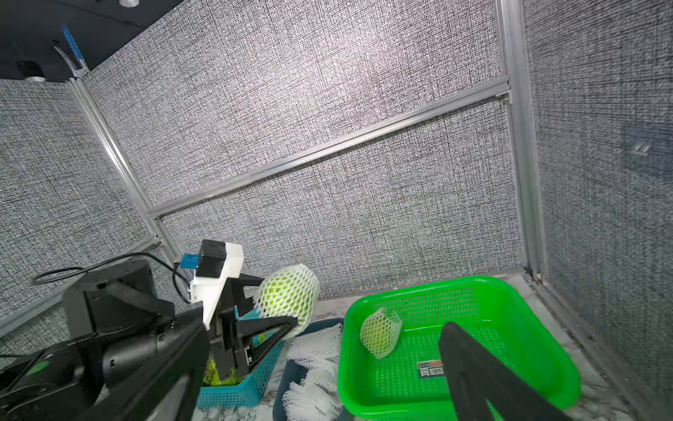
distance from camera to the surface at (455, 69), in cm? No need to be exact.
roughly 52 cm
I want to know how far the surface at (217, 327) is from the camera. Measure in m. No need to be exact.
roughly 0.26 m
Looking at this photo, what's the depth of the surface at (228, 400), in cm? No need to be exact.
roughly 56 cm
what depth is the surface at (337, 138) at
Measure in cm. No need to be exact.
roughly 65 cm
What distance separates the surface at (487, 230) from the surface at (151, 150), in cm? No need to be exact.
roughly 109 cm
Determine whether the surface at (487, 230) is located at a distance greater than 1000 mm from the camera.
no
